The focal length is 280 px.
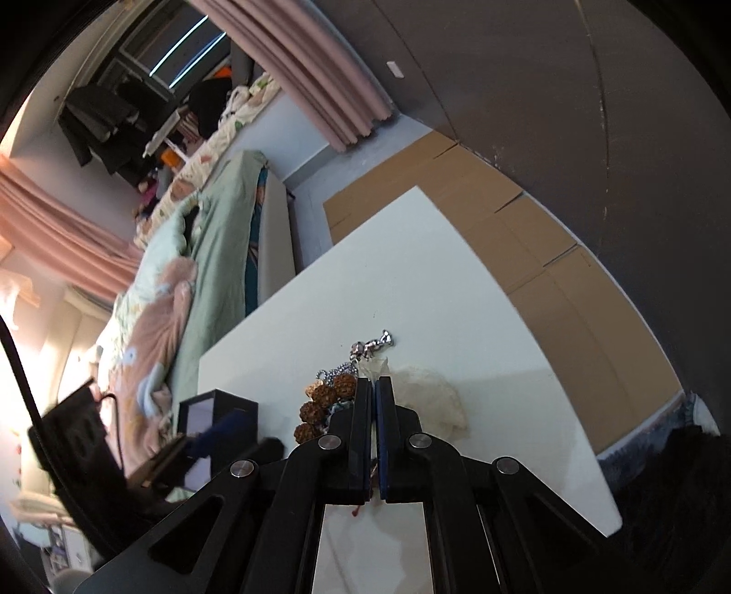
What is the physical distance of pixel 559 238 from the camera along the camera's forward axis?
60.5 centimetres

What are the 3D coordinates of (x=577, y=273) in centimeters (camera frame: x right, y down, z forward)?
(50.7, -10.2, 54.6)

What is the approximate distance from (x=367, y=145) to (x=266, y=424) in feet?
5.151

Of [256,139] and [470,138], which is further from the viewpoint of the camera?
[256,139]

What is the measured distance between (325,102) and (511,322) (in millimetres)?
1498

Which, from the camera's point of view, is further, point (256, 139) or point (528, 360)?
point (256, 139)

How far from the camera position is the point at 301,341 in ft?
0.977

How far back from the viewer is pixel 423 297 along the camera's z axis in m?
0.233

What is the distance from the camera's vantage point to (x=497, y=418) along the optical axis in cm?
15.9

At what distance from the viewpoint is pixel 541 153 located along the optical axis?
1.630 ft

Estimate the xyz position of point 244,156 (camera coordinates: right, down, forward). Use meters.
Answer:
(-0.643, -0.811, 1.176)

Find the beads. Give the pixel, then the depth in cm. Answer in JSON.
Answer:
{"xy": [319, 402], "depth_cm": 20.4}

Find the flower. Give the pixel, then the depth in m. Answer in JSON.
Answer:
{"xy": [430, 400], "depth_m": 0.180}

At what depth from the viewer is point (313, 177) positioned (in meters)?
1.585

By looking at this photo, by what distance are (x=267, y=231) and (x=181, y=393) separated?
0.706 metres

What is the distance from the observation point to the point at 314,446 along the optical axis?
2.94 inches

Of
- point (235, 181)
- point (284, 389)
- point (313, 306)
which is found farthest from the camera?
point (235, 181)

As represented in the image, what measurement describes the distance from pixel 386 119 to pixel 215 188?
1.106 m

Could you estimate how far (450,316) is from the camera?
0.693 feet
